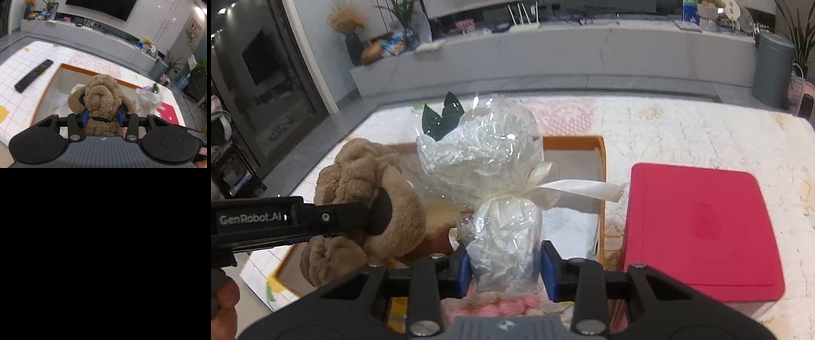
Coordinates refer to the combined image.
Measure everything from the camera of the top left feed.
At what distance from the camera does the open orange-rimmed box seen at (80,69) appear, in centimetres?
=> 25.9
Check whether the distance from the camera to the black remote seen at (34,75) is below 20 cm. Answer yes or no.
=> no
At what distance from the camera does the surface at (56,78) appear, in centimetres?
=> 22.3
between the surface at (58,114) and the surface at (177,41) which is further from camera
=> surface at (177,41)
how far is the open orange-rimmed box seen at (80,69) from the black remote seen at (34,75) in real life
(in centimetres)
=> 19.5
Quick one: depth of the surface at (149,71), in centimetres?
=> 181.3
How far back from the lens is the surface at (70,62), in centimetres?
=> 44.2
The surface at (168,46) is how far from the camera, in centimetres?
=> 161.9
